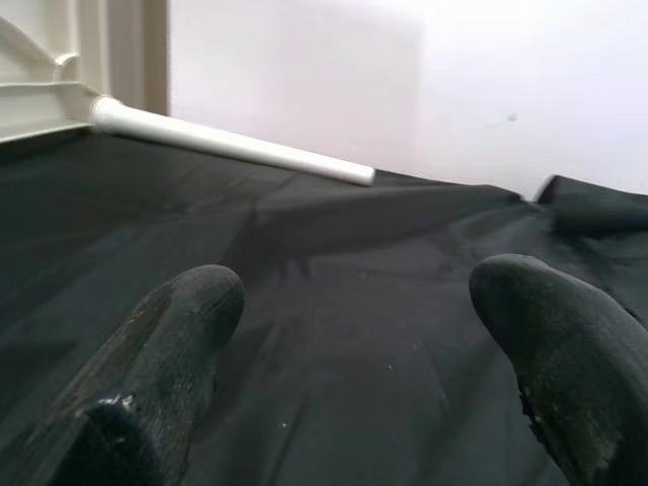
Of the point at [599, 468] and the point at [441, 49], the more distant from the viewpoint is the point at [441, 49].
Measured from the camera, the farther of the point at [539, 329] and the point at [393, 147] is the point at [393, 147].
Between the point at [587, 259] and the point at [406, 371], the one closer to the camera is the point at [406, 371].
